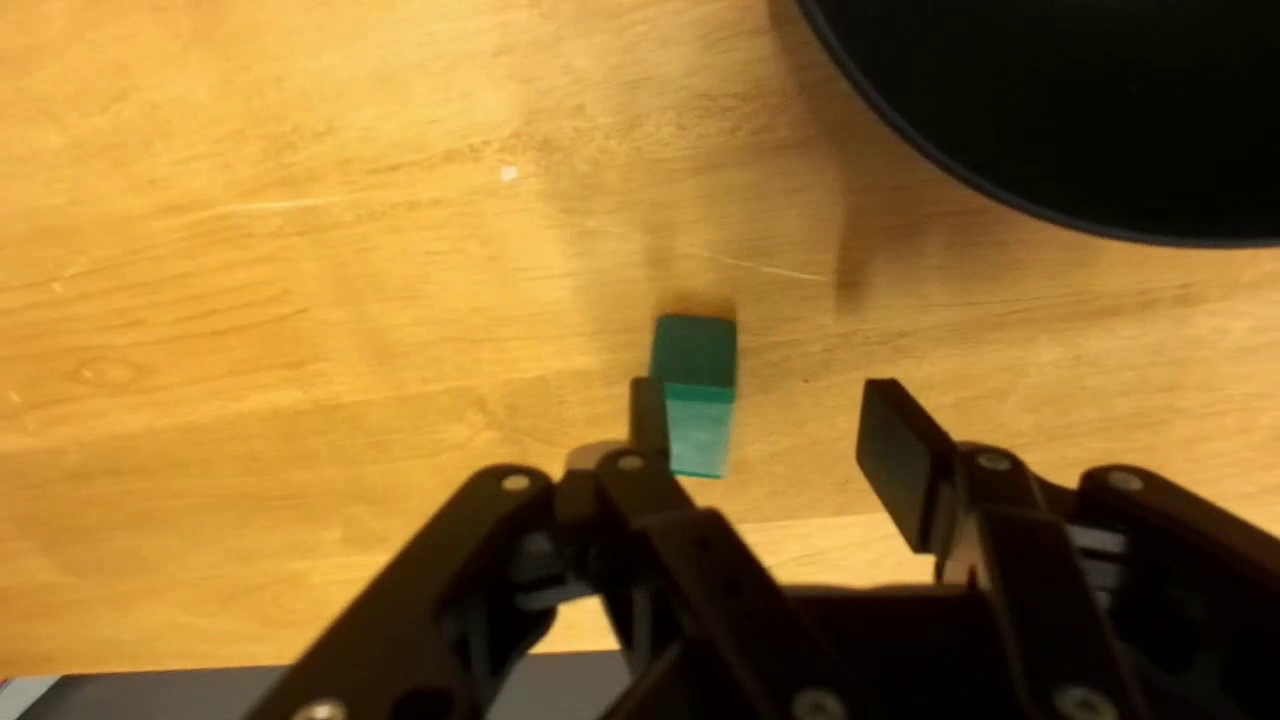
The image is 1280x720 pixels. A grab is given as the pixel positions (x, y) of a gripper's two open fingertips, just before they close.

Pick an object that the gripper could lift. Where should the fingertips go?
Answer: [[648, 371], [771, 382]]

